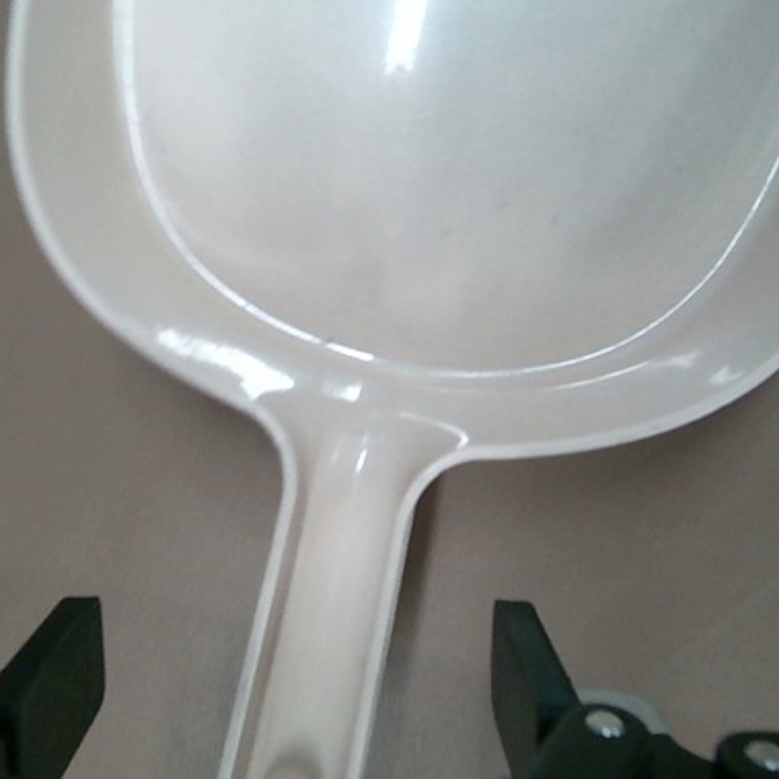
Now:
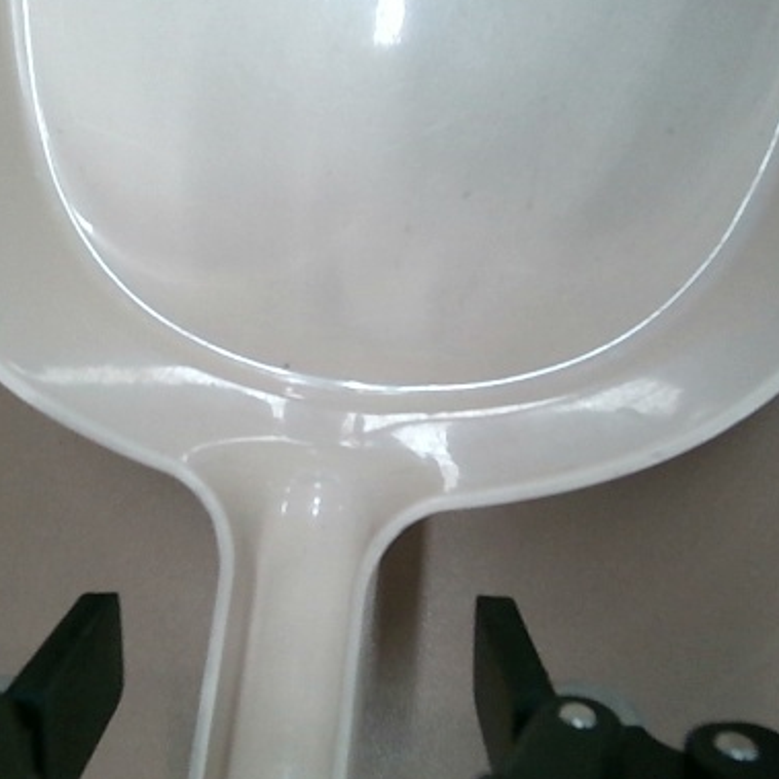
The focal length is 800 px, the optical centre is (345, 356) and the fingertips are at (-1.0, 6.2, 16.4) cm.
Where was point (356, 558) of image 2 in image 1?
[396, 497]
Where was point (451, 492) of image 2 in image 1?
[477, 445]
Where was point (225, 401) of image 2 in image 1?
[276, 364]
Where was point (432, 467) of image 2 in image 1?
[461, 426]
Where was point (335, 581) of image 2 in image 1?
[375, 519]
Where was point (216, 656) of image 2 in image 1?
[271, 584]
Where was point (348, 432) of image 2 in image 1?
[383, 401]
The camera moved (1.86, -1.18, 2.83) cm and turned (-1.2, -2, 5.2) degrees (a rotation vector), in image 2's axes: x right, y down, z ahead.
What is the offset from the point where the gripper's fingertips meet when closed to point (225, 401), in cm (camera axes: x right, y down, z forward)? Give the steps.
Same point in image 1: (276, 364)
Lens distortion: small
With the camera's turn undone = (276, 364) rotated by (1.2, 2, -5.2) degrees = (304, 352)
Shift in x = 304 - 225 = 79 px
Pixels from centre = 304 - 345 = -41 px
Depth = (focal length × move right - pixels from centre × move ahead) / shift = (800 × 1.86 - (-41) × 2.83) / 79 = (1488 - (-116.03)) / 79 = 1604.03 / 79 = 20.3 cm
Right of the camera = (x - centre x) × depth / focal length = (225 - 345) × 20.3 / 800 = -3.0 cm
Down from the camera = (y - centre y) × depth / focal length = (401 - 356) × 20.3 / 800 = 1.1 cm
Offset = (right, down, depth) - fingertips = (-3.0, 1.1, 20.3) - (-1.0, 6.2, 16.4) = (-2.0, -5.1, 3.9) cm
Between the fingers? no
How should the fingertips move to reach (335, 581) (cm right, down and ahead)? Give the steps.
Same point in image 1: (375, 519)
Lens distortion: small
With the camera's turn undone = (375, 519) rotated by (1.2, 2, -5.2) degrees = (417, 497)
Shift in y = 497 - 581 = -84 px
Pixels from centre = 497 - 356 = 141 px
Depth = (focal length × move down - pixels from centre × move ahead) / shift = (800 × (-1.18) - 141 × 2.83) / (-84) = (-944 - 399.03) / (-84) = -1343.03 / (-84) = 16.0 cm
Right of the camera = (x - centre x) × depth / focal length = (335 - 345) × 16.0 / 800 = -0.2 cm
Down from the camera = (y - centre y) × depth / focal length = (581 - 356) × 16.0 / 800 = 4.5 cm
Offset = (right, down, depth) - fingertips = (-0.2, 4.5, 16.0) - (-1.0, 6.2, 16.4) = (0.8, -1.7, -0.4) cm
Between the fingers? maybe
